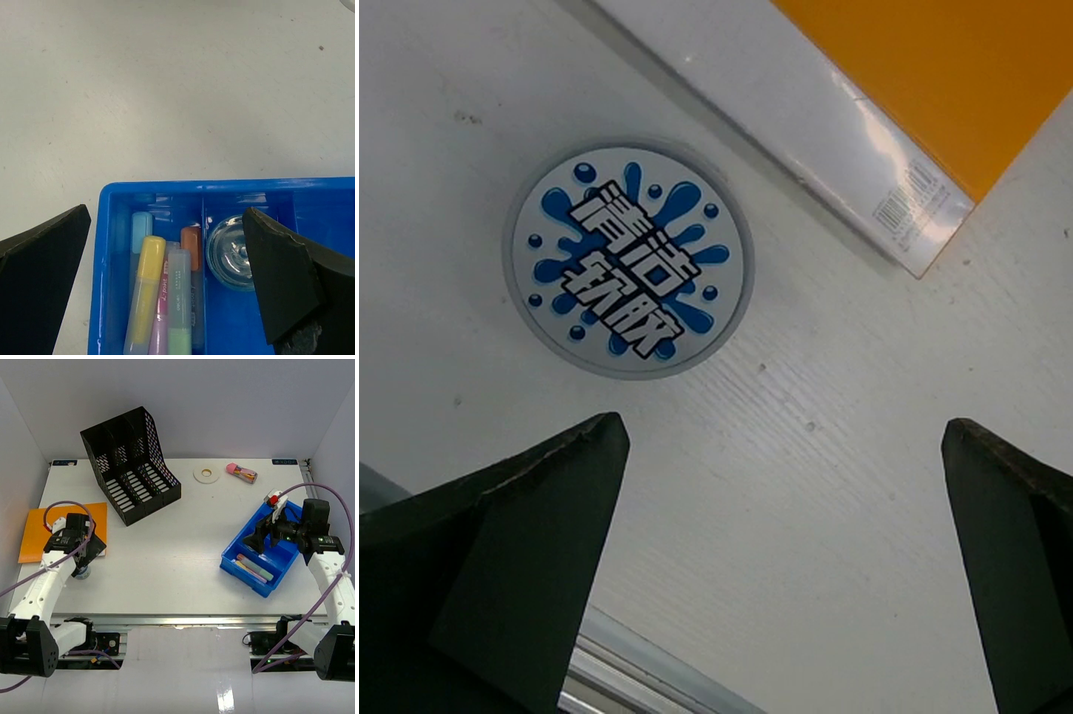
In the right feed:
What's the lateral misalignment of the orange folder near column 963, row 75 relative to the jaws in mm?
Right 61 mm
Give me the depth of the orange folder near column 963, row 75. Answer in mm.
205 mm
